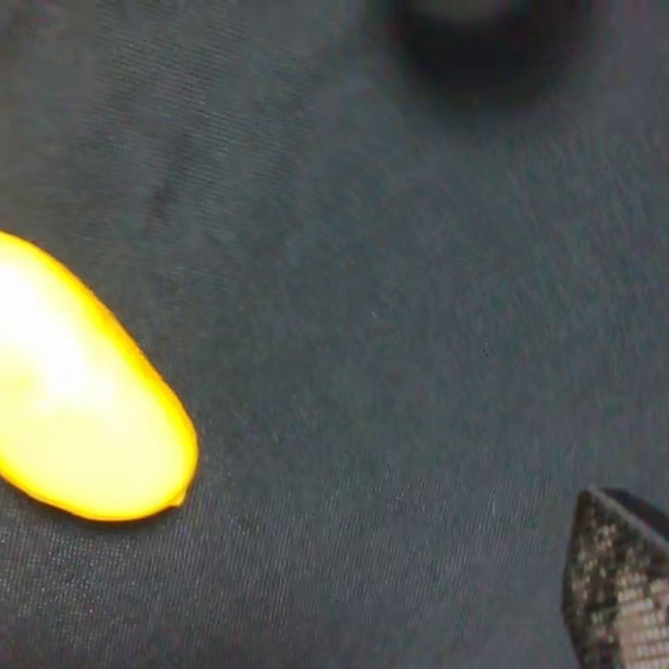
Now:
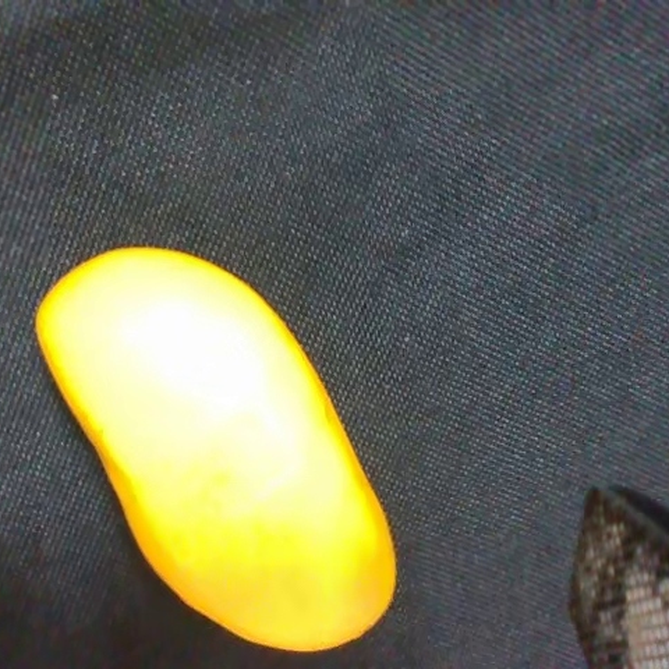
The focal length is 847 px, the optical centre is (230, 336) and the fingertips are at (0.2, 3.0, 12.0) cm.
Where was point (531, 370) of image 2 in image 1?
[289, 274]
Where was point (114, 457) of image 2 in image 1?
out of view
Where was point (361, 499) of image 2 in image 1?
[148, 384]
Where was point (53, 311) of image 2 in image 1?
out of view
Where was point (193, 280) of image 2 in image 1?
out of view
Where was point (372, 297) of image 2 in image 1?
[146, 239]
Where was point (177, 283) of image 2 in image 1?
out of view
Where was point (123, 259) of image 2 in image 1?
out of view
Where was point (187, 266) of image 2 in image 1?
out of view
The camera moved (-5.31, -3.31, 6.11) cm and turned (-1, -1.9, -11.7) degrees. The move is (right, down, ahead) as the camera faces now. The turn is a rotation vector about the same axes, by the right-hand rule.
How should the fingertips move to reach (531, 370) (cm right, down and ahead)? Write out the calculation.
In image 1: (289, 274)
Lens distortion: small
Corrected for the turn = (289, 274) rotated by (1, 1.9, 11.7) degrees = (330, 275)
Parallax in x = 330 - 531 = -201 px
Pixels from centre = 330 - 230 = 100 px
Depth = (focal length * move right - pixels from centre * move ahead) / parallax = (847 * (-5.31) - 100 * 6.11) / (-201) = (-4497.57 - 611) / (-201) = -5108.57 / (-201) = 25.4 cm
Right of the camera = (x - centre x) * depth / focal length = (531 - 230) * 25.4 / 847 = 9.0 cm
Down from the camera = (y - centre y) * depth / focal length = (370 - 336) * 25.4 / 847 = 1.0 cm
From the fingertips = (right, down, depth) - fingertips = (9.0, 1.0, 25.4) - (0.2, 3.0, 12.0) = (8.8, -2.0, 13.4) cm
Is that point where the fingertips would close? no
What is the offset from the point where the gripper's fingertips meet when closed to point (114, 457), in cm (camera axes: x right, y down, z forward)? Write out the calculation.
In image 1: out of view, so can't triangulate
Estimated depth ≈ 19.7 cm
Right of the camera = (x - centre x) * depth / focal length = (114 - 230) * 19.7 / 847 = -2.7 cm
Down from the camera = (y - centre y) * depth / focal length = (457 - 336) * 19.7 / 847 = 2.8 cm
From the fingertips = (right, down, depth) - fingertips = (-2.7, 2.8, 19.7) - (0.2, 3.0, 12.0) = (-2.9, -0.2, 7.7) cm
Is that point where the fingertips would close? no
